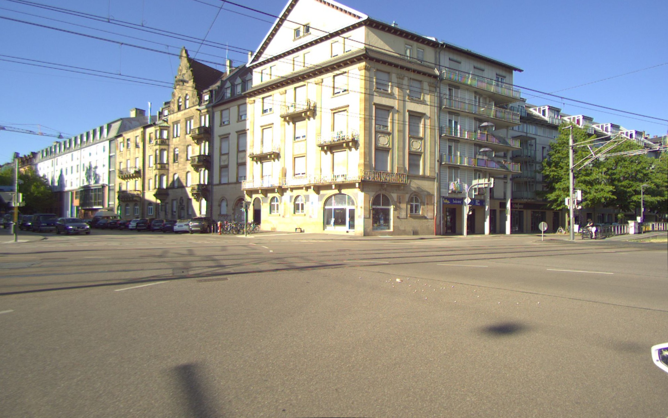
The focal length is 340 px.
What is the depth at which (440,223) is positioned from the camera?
40.6 m

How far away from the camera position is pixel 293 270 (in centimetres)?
834

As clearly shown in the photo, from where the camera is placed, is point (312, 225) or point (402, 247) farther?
point (312, 225)

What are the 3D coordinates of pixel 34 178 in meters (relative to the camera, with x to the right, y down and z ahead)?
(-67.21, -7.06, 76.13)

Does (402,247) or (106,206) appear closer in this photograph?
(402,247)

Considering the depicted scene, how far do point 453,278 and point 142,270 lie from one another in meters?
7.21

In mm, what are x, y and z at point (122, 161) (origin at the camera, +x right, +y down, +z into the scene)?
(-36800, -8210, 58785)

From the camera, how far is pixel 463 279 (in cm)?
752

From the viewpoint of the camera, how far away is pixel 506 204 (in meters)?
40.7

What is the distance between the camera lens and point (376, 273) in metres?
8.11

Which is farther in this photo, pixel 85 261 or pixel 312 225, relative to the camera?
pixel 312 225

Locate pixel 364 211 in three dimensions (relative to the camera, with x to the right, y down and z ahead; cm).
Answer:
(247, -4, 3043)

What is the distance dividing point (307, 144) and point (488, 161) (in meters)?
20.4

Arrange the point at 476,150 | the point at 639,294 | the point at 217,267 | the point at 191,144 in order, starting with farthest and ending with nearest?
1. the point at 191,144
2. the point at 476,150
3. the point at 217,267
4. the point at 639,294

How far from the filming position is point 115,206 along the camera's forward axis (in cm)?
6165

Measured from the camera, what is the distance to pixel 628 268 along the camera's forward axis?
9.30m

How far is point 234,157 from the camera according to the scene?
41.3 meters

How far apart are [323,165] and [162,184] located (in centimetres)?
3034

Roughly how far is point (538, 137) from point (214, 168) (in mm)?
45989

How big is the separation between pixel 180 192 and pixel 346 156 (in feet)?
94.0

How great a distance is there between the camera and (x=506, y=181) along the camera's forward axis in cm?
4074

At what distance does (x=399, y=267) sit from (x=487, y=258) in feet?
12.7

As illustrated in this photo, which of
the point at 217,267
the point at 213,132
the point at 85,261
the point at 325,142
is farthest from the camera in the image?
the point at 213,132
